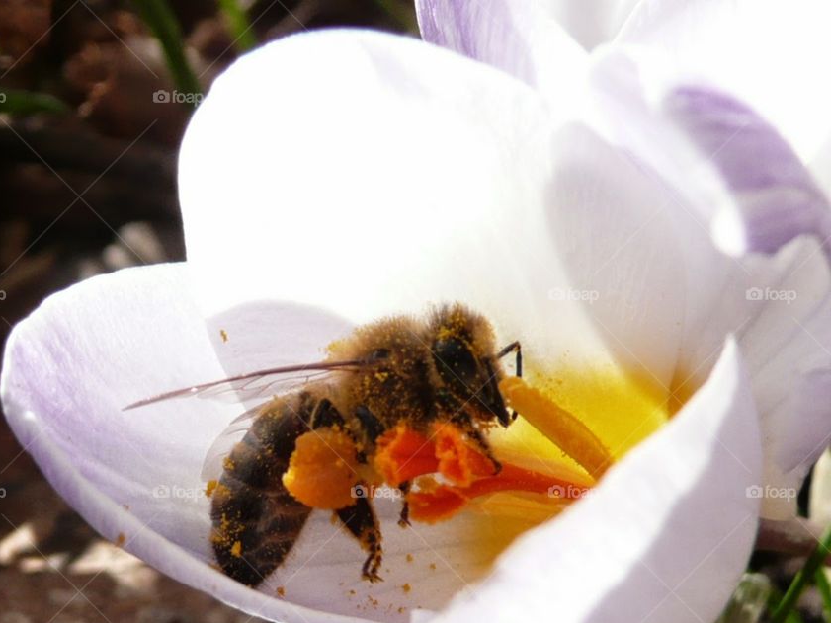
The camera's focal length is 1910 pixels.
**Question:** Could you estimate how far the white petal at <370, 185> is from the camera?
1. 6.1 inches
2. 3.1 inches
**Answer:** 2. 3.1 inches

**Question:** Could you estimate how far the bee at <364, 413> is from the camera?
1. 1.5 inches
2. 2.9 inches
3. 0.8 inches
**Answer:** 2. 2.9 inches

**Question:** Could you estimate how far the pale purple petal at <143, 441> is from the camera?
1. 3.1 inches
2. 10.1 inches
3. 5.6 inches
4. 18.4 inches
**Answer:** 1. 3.1 inches

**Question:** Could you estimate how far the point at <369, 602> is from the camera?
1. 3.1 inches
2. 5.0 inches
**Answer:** 1. 3.1 inches

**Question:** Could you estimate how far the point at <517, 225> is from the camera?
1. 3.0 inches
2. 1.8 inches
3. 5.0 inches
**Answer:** 1. 3.0 inches

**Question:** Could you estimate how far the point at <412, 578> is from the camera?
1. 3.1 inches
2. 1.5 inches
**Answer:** 1. 3.1 inches

